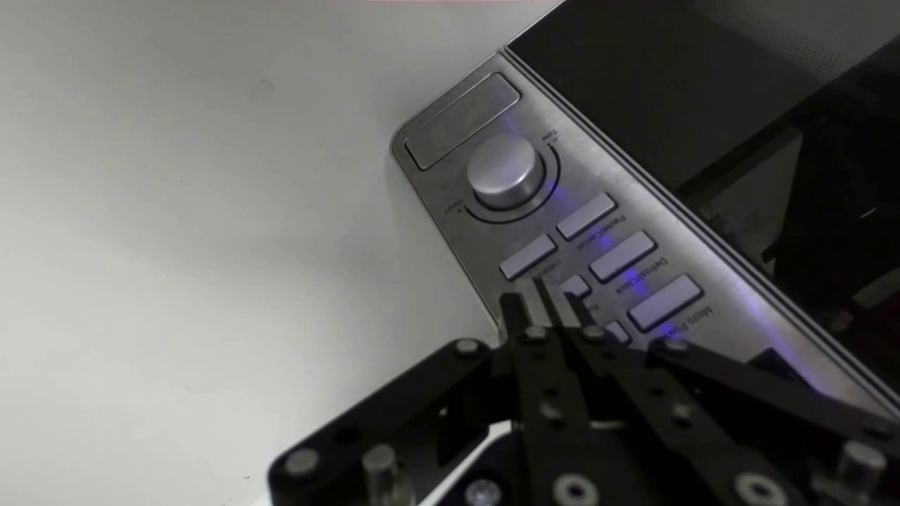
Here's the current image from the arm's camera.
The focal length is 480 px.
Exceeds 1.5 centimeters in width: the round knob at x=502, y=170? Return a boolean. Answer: true
